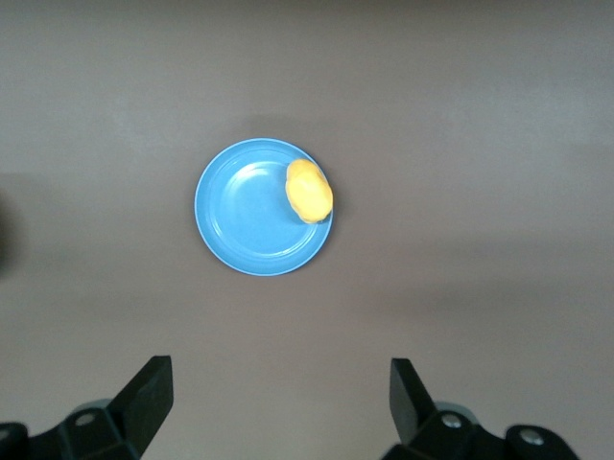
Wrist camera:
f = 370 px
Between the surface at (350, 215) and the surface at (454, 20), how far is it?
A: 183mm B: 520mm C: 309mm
C
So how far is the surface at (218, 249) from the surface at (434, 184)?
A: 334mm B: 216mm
A
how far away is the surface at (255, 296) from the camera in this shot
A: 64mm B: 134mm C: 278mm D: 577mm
D
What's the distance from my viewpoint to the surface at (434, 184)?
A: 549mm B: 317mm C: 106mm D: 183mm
A
